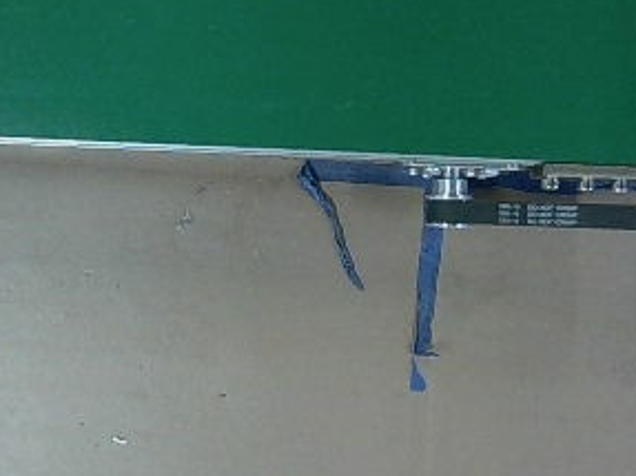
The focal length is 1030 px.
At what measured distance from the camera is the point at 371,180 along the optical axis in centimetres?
48.9

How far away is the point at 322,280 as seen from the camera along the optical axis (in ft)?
1.603

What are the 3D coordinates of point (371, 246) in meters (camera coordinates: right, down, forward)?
(0.025, 0.004, 0.489)

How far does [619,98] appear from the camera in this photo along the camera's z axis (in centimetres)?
42.1

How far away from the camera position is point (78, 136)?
0.414m

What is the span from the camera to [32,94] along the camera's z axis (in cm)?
41.5

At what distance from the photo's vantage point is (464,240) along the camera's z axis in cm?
49.0

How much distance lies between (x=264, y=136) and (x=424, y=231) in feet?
0.360

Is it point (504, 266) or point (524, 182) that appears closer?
point (524, 182)

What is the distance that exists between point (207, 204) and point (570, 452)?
0.208 meters

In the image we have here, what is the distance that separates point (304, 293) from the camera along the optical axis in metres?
0.488

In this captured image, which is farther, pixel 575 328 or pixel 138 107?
pixel 575 328

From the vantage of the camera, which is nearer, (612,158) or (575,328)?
(612,158)

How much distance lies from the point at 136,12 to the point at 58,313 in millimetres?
153

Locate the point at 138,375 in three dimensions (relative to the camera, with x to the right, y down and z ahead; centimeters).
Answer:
(-8.5, 6.5, 48.7)

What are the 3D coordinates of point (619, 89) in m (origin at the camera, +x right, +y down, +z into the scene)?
(0.123, -0.061, 0.421)

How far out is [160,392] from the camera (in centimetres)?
48.7

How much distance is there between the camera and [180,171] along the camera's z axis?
488 mm

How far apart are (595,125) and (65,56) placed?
217 millimetres

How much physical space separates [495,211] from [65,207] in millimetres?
201

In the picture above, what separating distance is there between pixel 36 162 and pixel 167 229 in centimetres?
7.0
